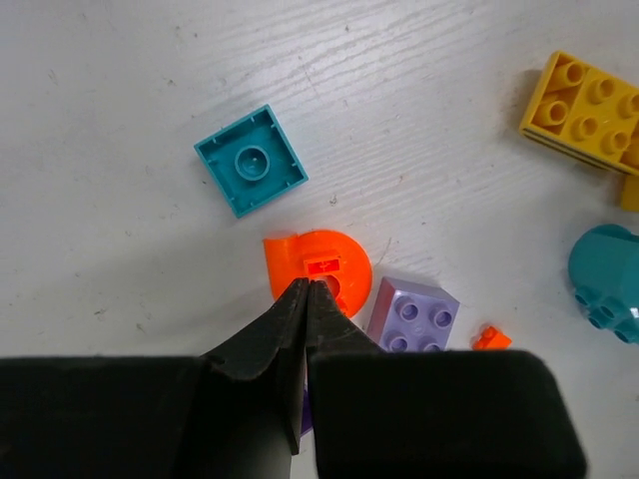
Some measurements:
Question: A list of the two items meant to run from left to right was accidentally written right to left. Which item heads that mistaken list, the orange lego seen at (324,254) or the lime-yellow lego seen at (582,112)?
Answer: the lime-yellow lego

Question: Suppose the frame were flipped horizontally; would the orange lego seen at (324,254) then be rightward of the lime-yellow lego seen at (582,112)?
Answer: yes

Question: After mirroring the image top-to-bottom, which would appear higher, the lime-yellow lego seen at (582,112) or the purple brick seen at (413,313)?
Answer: the purple brick

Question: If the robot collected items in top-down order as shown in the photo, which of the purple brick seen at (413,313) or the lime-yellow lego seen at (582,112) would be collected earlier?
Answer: the lime-yellow lego

